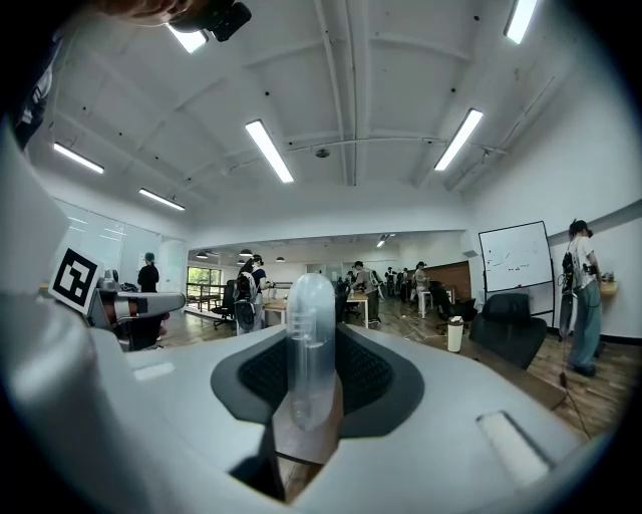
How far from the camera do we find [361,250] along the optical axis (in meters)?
5.315

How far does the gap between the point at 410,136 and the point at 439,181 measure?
1.610 m

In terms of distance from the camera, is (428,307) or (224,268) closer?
(428,307)

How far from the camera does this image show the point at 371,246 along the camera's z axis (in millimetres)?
5284

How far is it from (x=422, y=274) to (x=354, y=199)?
2895 millimetres

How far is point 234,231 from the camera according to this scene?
3706 millimetres

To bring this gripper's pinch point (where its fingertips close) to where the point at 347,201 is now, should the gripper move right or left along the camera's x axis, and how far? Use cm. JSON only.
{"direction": "right", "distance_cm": 58.1}

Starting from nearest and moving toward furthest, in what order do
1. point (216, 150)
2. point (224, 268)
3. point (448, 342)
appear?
point (448, 342) → point (216, 150) → point (224, 268)

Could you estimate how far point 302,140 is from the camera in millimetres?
2237

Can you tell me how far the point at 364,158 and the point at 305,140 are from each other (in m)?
1.098

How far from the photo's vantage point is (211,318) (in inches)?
131.12

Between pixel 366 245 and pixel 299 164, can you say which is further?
pixel 366 245

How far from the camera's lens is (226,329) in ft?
8.924

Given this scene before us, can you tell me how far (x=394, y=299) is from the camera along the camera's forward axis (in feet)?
16.872

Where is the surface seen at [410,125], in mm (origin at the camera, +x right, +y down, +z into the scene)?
(1375, -1967, 1724)

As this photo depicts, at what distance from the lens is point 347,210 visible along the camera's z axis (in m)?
3.237

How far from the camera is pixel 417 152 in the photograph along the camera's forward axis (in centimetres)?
222.0

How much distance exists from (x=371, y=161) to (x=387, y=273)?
377.9 centimetres

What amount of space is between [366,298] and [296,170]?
3.114 metres

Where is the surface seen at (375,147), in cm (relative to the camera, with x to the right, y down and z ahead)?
(95.2, -187.9, 227.8)

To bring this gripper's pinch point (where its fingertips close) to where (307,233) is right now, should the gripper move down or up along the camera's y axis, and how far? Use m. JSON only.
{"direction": "up", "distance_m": 0.488}

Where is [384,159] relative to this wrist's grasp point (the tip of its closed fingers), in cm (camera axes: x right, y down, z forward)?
(123.2, -188.7, 244.7)

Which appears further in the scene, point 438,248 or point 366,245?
point 366,245

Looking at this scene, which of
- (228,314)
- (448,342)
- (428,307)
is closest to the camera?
(448,342)

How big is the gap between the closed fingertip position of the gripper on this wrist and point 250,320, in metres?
2.358

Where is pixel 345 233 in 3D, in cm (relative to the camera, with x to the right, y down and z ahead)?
(50.2, -41.7, 317.3)

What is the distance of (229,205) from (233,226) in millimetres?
717
